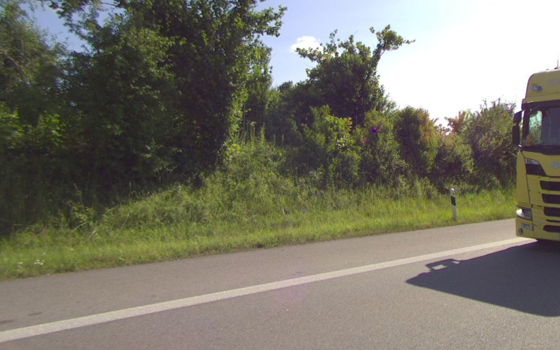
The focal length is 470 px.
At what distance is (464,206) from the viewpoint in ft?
55.0

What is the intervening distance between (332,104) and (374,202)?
6.39 meters

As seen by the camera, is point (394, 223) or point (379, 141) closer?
point (394, 223)

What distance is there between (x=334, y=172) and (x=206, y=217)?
5.37 meters

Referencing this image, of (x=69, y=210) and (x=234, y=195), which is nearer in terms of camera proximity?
(x=69, y=210)

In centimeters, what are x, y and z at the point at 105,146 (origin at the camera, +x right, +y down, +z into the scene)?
(-404, -64, 1141)

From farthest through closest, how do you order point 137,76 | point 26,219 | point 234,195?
point 234,195, point 137,76, point 26,219

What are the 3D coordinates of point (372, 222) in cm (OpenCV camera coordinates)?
(236, 118, 1177)

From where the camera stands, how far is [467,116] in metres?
27.2

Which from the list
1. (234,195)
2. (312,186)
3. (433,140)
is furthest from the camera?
(433,140)

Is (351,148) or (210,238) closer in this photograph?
(210,238)

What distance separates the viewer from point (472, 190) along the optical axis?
19.5 metres

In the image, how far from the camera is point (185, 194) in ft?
41.3

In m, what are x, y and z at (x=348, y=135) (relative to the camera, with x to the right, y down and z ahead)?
(2.79, -1.53, 18.72)

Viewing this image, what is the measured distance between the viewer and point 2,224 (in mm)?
9923

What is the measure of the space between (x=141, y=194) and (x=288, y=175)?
16.1 feet

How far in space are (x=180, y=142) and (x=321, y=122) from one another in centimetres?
580

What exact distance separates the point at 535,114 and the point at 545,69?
0.88 m

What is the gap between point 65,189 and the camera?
11332mm

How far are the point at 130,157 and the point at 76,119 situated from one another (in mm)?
2161

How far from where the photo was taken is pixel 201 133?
13.8 m

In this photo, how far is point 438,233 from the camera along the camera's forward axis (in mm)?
10543

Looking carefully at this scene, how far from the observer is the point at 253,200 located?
13.5 m
